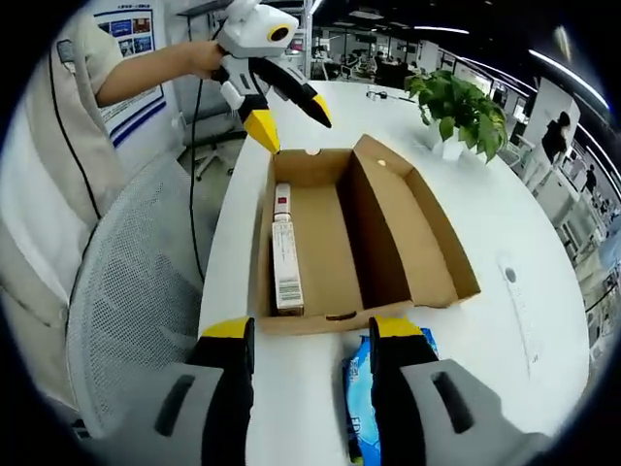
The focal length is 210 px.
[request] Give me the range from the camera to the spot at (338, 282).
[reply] roughly 28.4 cm
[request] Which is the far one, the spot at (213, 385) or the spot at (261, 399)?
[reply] the spot at (261, 399)
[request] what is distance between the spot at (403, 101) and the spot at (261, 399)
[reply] roughly 145.8 cm
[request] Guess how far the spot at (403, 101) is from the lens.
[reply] roughly 101.1 cm
